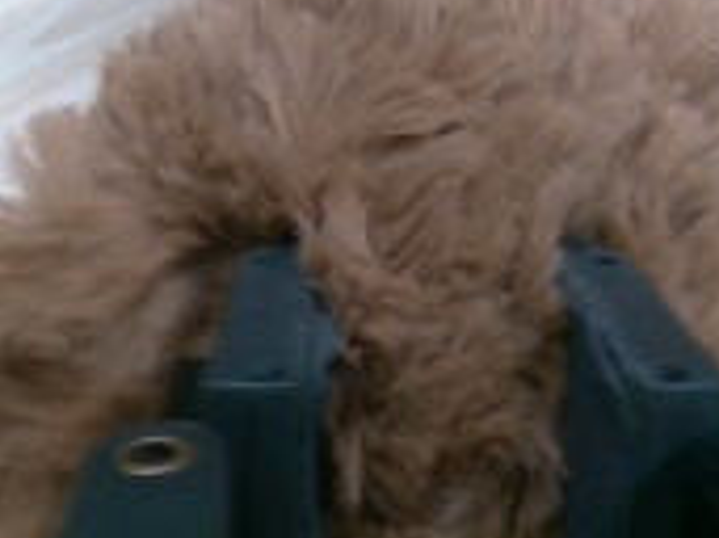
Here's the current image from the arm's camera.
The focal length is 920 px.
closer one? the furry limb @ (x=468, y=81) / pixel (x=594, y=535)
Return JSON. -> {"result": "pixel (x=594, y=535)"}
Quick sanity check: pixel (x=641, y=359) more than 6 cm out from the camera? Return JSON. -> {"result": true}
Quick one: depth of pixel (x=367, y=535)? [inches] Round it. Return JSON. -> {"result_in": 4}
